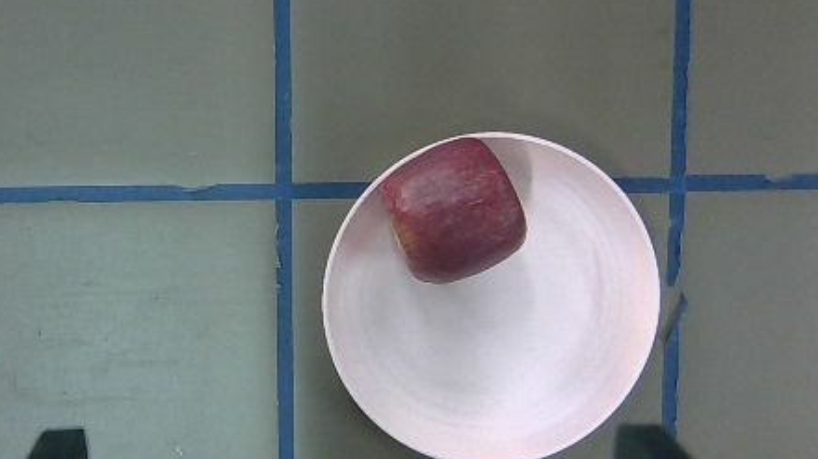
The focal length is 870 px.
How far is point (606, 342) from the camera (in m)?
0.524
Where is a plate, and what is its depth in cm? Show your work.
Position in the image: (497, 372)
Endpoints: (322, 299), (659, 299)
Span in the image = 659 - 322 = 337 px
Actual span ~ 19.7 cm
Distance = focal length * actual span / span in the image = 870 * 19.7 / 337 = 50.9 cm
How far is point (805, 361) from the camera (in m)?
0.540
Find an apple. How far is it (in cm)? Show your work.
Position in the image: (458, 209)
Endpoints: (427, 149), (479, 270)
Span in the image = sqrt((479 - 427)**2 + (270 - 149)**2) = 132 px
Actual span ~ 7.1 cm
Distance = focal length * actual span / span in the image = 870 * 7.1 / 132 = 46.8 cm
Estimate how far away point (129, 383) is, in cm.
53.7
